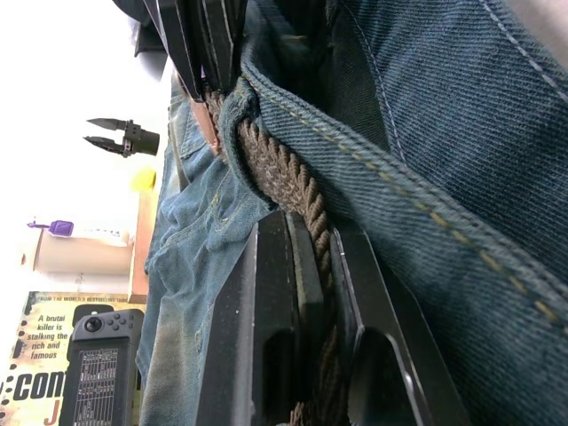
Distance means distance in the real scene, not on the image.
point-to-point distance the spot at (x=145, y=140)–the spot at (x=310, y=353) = 75.7cm
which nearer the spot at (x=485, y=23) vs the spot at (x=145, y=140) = the spot at (x=485, y=23)
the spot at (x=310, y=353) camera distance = 6.3cm
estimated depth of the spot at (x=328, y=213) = 8.2cm
